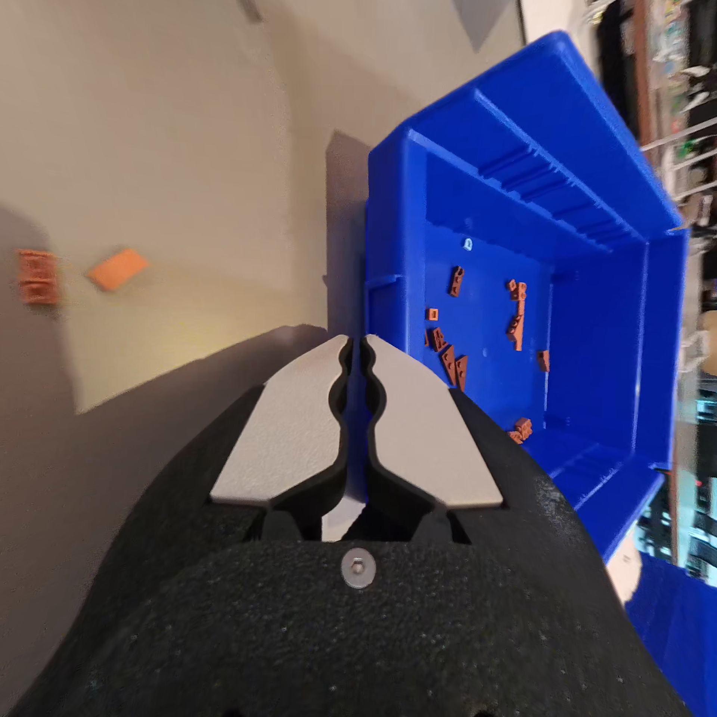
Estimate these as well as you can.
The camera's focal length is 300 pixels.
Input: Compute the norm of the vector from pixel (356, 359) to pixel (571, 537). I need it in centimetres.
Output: The straight-line distance between pixel (356, 359) and pixel (571, 537) is 12.5 cm.
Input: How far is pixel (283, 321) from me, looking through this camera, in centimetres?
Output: The depth of pixel (283, 321) is 15.1 cm.
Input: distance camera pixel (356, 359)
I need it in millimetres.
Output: Along the camera's viewing axis, pixel (356, 359) is 170 mm out.
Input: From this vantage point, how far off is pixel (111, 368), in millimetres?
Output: From the lens, pixel (111, 368) is about 112 mm away.
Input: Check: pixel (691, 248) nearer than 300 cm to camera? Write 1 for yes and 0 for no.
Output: 1
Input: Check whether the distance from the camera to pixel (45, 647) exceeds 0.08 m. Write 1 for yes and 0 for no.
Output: 1
